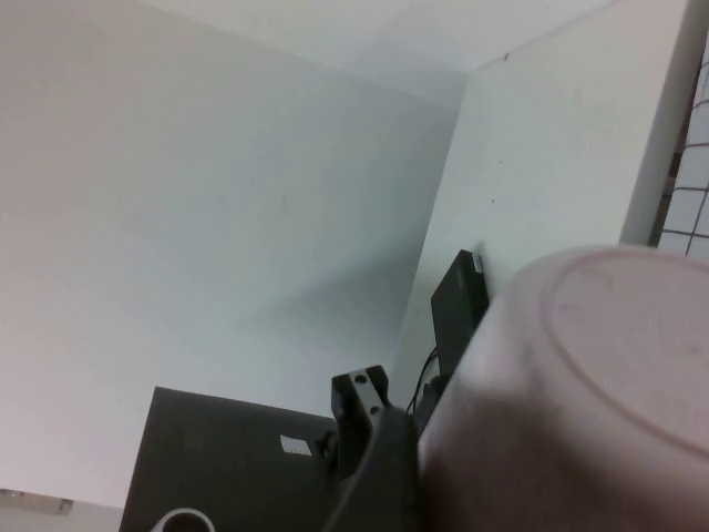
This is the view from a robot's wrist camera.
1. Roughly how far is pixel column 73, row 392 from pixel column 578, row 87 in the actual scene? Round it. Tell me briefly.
approx 1.1 metres
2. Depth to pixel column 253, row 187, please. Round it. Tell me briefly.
About 1.4 metres from the camera.
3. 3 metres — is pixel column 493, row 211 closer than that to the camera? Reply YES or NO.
YES
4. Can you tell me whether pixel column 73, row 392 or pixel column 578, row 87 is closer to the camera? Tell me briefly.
pixel column 578, row 87
